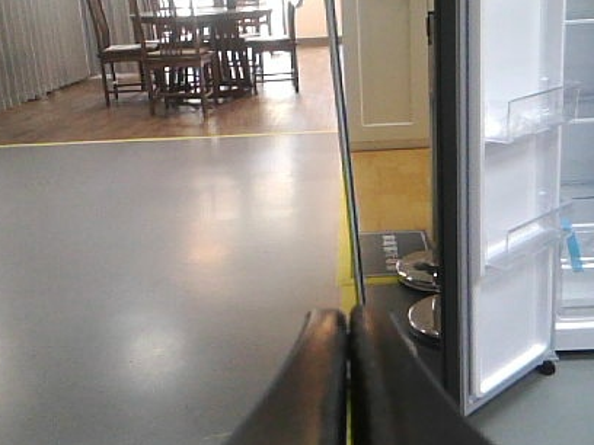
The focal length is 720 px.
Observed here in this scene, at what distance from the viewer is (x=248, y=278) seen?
252.2 centimetres

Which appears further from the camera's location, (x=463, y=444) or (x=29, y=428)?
(x=29, y=428)

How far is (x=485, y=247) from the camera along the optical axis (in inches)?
56.73

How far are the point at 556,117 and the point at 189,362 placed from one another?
116.4cm

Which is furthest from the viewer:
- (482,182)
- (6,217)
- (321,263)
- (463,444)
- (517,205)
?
(6,217)

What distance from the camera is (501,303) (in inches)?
61.69

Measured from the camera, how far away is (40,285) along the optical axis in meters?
2.63

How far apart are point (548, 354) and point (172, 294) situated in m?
1.25

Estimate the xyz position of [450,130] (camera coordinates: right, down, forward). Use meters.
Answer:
(0.298, -0.179, 1.376)

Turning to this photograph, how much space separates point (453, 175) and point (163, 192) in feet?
7.97

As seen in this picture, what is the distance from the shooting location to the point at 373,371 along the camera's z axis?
9.4 centimetres

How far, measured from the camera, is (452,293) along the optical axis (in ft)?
4.87

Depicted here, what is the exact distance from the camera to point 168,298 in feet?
7.95

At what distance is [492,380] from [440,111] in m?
0.62

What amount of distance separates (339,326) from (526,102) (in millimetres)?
1471

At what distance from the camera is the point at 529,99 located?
148.9 centimetres

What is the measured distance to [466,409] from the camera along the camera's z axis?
1.56 m

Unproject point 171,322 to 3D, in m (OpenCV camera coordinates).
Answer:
(-0.380, 0.301, 2.252)

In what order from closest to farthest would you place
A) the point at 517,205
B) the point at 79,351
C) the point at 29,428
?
the point at 517,205 → the point at 29,428 → the point at 79,351

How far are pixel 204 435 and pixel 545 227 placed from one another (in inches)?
35.47

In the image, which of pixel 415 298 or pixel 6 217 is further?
pixel 6 217

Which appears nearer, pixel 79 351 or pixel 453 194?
pixel 453 194

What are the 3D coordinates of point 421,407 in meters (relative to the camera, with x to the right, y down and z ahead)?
(0.014, 0.021, 0.084)
